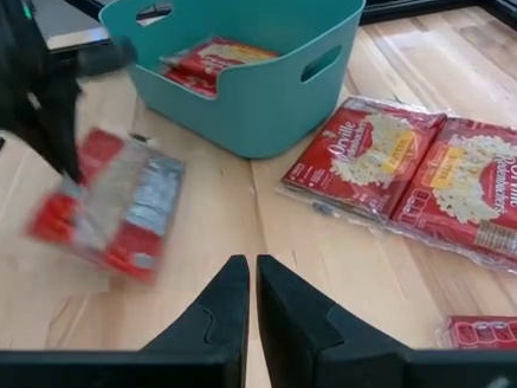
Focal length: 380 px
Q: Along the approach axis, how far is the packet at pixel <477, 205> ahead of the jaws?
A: 0.193 meters ahead.
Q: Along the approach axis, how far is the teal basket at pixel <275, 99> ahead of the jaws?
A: 0.258 meters ahead.
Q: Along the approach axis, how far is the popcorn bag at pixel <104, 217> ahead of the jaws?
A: 0.199 meters ahead.
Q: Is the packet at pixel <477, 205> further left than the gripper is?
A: no
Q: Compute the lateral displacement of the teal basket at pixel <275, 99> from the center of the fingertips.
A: Approximately 0.040 meters to the right.
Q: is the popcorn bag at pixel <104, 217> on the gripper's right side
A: no
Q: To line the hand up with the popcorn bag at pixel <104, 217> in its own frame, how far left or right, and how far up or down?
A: It's 0.106 meters to the left and 0.066 meters down.
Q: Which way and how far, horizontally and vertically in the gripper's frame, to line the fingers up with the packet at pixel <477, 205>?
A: The sideways and vertical offset from the gripper's axis to the packet at pixel <477, 205> is 0.199 meters to the right and 0.053 meters down.
